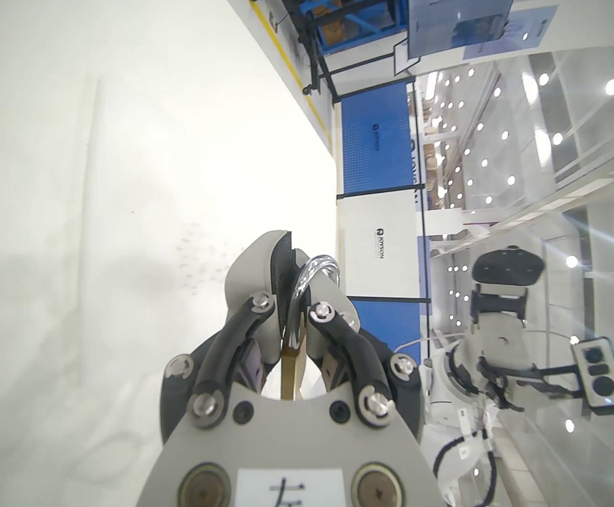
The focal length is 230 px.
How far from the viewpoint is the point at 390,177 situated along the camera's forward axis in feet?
9.92

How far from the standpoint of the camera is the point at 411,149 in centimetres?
291.9

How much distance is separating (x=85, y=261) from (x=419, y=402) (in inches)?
7.25

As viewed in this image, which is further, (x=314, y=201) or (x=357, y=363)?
(x=314, y=201)

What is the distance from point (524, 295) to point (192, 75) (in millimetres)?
383

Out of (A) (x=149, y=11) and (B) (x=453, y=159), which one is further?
(B) (x=453, y=159)

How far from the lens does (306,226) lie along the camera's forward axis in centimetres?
47.2

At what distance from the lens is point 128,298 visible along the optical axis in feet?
0.52

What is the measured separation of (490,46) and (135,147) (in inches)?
157.71

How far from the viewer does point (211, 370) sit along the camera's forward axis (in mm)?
68

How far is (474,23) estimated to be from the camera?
5.680 feet

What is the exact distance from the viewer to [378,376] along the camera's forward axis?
0.218ft

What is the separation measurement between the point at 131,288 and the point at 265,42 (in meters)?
2.21

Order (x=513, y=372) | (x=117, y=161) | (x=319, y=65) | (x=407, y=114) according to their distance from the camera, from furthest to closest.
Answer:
1. (x=407, y=114)
2. (x=319, y=65)
3. (x=513, y=372)
4. (x=117, y=161)

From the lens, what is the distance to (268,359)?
10.0 cm

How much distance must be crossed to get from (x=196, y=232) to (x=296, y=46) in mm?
2831

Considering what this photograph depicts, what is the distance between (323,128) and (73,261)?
3281 millimetres

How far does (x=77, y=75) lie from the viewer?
123 mm

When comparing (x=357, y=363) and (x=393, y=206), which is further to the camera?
(x=393, y=206)

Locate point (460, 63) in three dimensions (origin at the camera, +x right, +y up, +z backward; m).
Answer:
(2.037, 2.392, -2.670)

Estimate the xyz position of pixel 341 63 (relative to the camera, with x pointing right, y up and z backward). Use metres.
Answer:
(0.523, 2.328, -2.703)

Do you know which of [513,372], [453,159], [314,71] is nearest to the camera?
[513,372]

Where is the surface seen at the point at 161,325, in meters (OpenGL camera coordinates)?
(-0.110, -0.058, -0.182)
